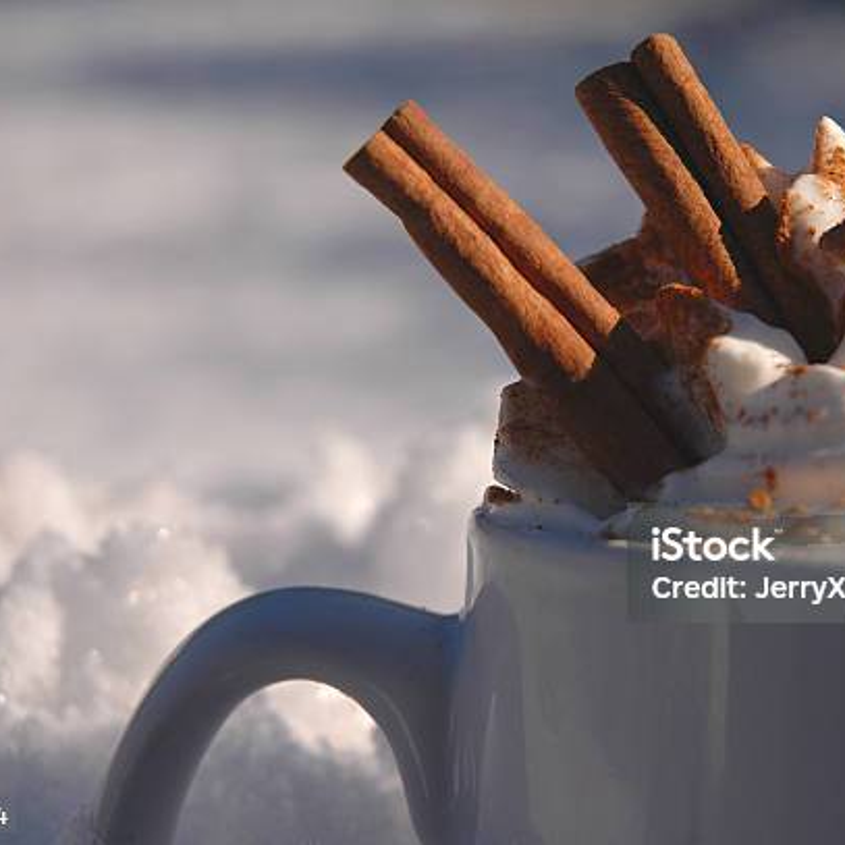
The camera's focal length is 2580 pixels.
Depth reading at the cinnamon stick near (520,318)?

30.3 centimetres

